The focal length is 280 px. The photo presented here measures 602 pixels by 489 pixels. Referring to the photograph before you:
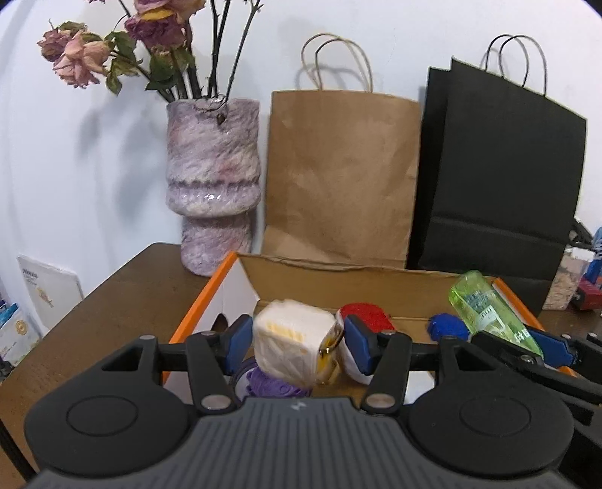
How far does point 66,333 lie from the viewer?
238 millimetres

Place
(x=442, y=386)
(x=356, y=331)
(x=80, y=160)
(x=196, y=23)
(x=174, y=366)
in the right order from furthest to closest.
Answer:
(x=80, y=160) > (x=196, y=23) > (x=356, y=331) > (x=174, y=366) > (x=442, y=386)

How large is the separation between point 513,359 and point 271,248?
0.36 m

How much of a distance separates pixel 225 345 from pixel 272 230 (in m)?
0.32

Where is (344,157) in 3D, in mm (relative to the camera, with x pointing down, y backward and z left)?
(-120, -344, -57)

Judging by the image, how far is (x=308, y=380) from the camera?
13.8 centimetres

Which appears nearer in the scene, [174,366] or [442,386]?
[442,386]

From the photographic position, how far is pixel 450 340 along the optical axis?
0.301 feet

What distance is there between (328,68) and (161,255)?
1.305 ft

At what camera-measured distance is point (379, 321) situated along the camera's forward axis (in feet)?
0.85

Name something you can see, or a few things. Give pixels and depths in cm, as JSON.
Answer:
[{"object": "worktop", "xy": [113, 301], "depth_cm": 30.7}, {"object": "orange-edged cardboard box", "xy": [205, 296], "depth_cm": 22.5}]

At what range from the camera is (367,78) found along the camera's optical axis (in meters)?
0.35

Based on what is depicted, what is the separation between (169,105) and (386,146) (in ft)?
0.91

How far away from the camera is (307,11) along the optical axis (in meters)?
0.31

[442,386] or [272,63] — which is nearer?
[442,386]

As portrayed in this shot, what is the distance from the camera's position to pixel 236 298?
282 millimetres

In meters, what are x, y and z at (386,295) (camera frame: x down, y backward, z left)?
(0.053, -0.317, -0.102)

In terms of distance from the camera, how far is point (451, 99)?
257mm
